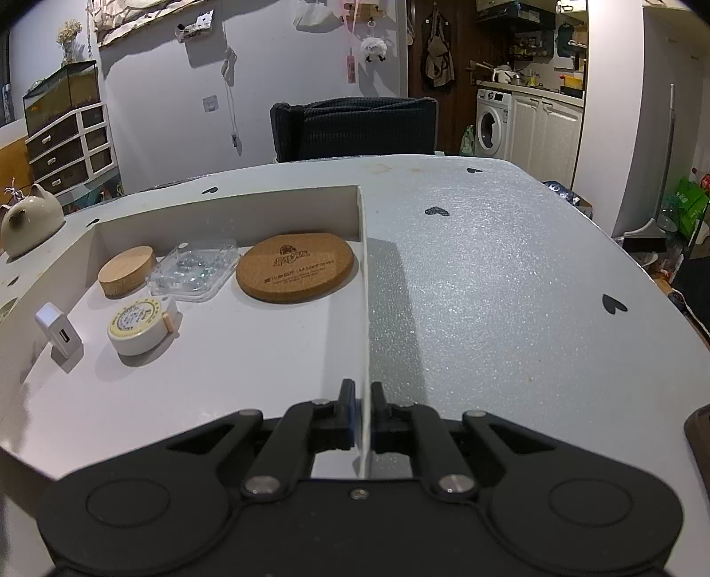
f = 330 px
Input: Depth reading at the surface at (519,189)? Give it in centimeters. Answer in a sentence.
Output: The camera sees the surface at (519,189) at a depth of 41.1 cm.
Input: Please determine how far apart the surface at (182,159) and the surface at (304,76) are. Give it in centimeters. Answer in a sentence.
Output: Between the surface at (182,159) and the surface at (304,76), the distance is 54.9 cm.
Input: Is the camera more than 500 cm away from the surface at (423,47)?
Output: No
Input: Compare the depth of the surface at (182,159) and the surface at (243,36); which is closer to the camera? Answer in a sentence.
Output: Of the surface at (182,159) and the surface at (243,36), the one in front from the camera's view is the surface at (243,36).
Input: what is distance between the surface at (423,47) and the surface at (243,36)
Give it in centimeters. Answer in a sentence.
Output: A string stretched from the surface at (423,47) to the surface at (243,36) would measure 233.0 cm.
